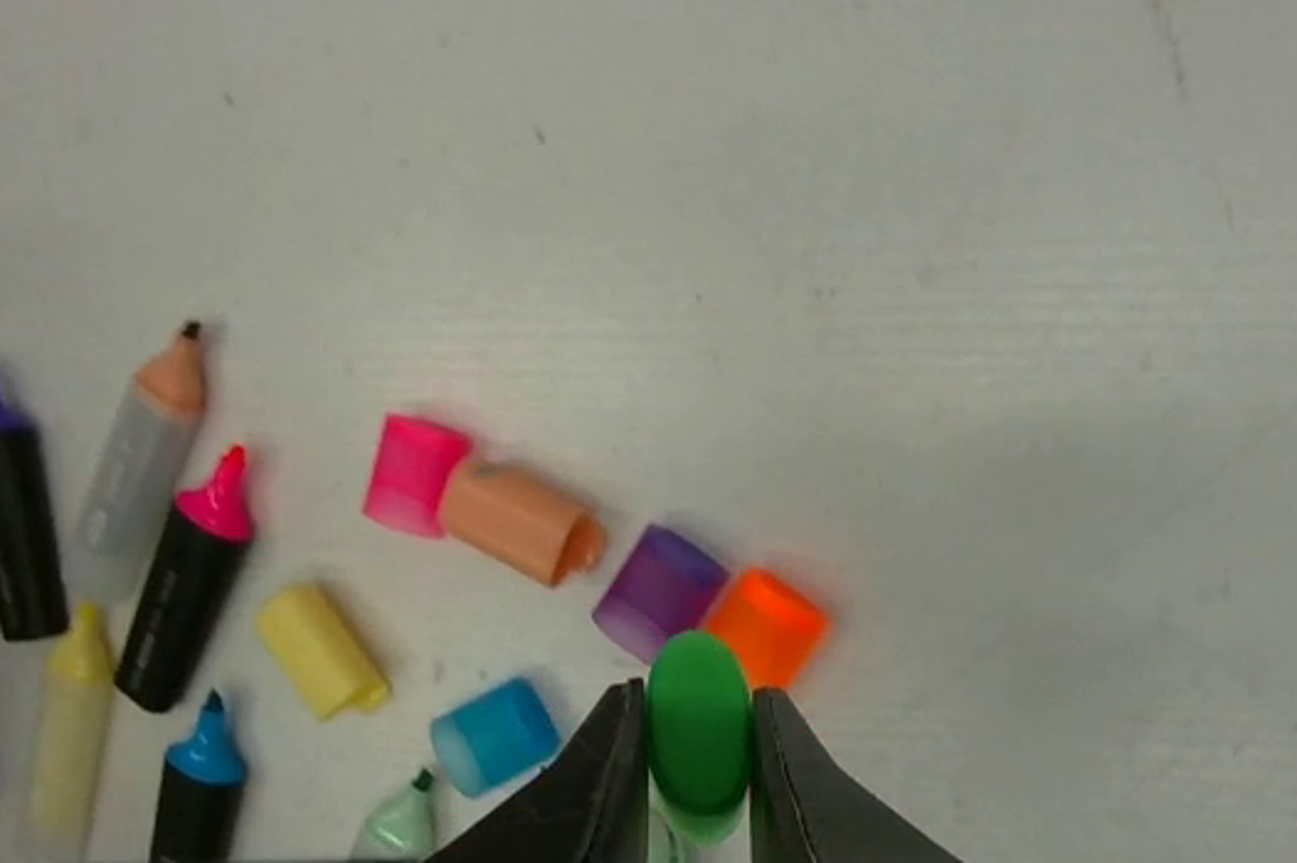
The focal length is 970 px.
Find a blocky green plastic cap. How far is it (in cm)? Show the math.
Position in the image: (694, 706)
Edges: (699, 632), (699, 842)
Size in pixels = 842 - 632 = 210 px
Physical size ≈ 2.9 cm
Depth = focal length · physical size / size in pixels = 970 · 2.9 / 210 = 13.4 cm
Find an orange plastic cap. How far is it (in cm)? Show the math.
Position in the image: (763, 627)
Edges: (720, 597), (806, 662)
Size in pixels = √((806 - 720)² + (662 - 597)²) = 108 px
Physical size ≈ 2.8 cm
Depth = focal length · physical size / size in pixels = 970 · 2.8 / 108 = 25.1 cm
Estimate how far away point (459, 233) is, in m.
0.27
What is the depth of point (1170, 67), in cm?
21.5
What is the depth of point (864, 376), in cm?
24.4
